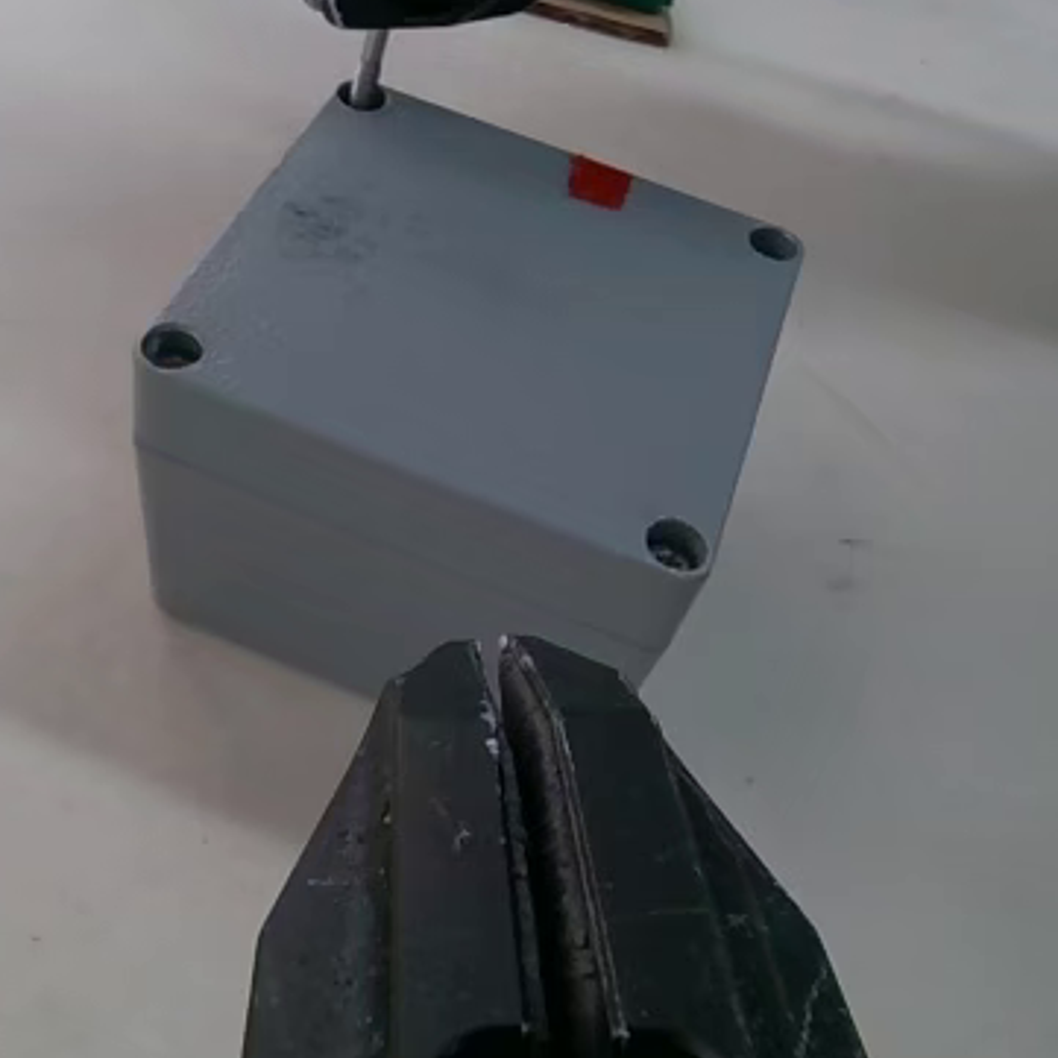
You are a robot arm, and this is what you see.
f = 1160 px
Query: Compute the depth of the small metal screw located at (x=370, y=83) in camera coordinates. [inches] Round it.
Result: 7 in.
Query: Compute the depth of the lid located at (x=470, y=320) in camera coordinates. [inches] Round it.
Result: 6 in.
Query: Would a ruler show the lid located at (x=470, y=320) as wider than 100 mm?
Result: No.
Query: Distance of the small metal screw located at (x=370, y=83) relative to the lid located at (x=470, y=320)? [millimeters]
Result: 49 mm.
